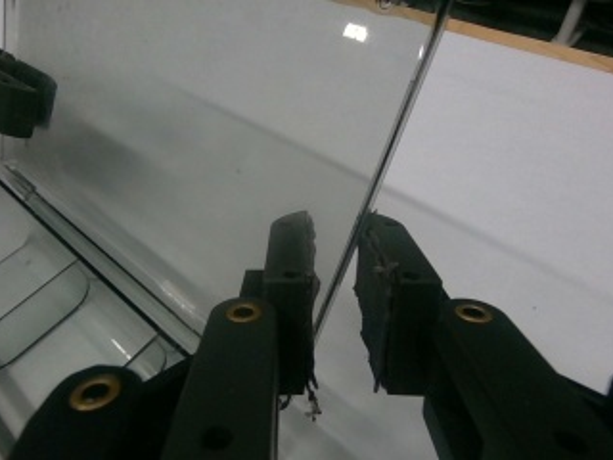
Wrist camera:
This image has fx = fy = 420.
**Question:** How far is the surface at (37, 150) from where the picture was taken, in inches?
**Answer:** 7.7 in

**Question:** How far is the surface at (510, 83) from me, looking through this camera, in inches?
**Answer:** 11.6 in

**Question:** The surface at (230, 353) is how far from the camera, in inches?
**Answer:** 2.4 in

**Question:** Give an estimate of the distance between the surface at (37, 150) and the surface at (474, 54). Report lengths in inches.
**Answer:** 11.9 in

